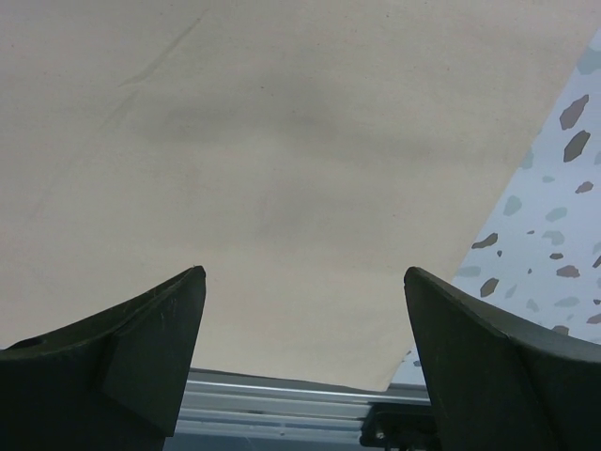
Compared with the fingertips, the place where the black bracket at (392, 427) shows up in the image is lower.
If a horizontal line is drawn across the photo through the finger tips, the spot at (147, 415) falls below it.
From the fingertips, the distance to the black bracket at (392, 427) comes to 314 mm.
